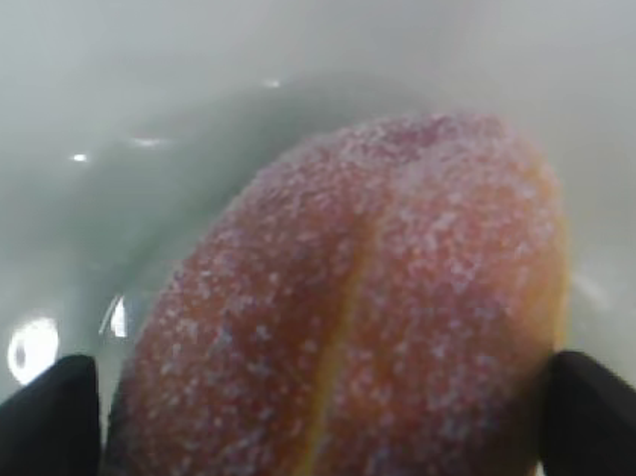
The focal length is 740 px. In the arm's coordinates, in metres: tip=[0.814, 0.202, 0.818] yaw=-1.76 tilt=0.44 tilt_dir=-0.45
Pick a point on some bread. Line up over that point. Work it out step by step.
Bread: pixel (351, 328)
Where the gripper would land: (320, 406)
Error right in the picture ≈ 0.000 m
Error up in the picture ≈ 0.015 m
Picture right, in the arm's axes = (cos(yaw), sin(yaw)) = (cos(-1.76), sin(-1.76)) = (-0.188, -0.982)
Picture up, in the arm's axes = (-sin(yaw), cos(yaw)) = (0.982, -0.188)
Move = error right × picture right + error up × picture up = 0.000 × (-0.188, -0.982) + 0.015 × (0.982, -0.188) = (0.015, -0.003) m
New position = tip + move = (0.814, 0.202) + (0.015, -0.003) = (0.829, 0.199) m
Distance to move = √(0.015² + (-0.003)²) = 0.015 m
Already lined up (within 0.02 m)? 0.015 < 0.02, so yes
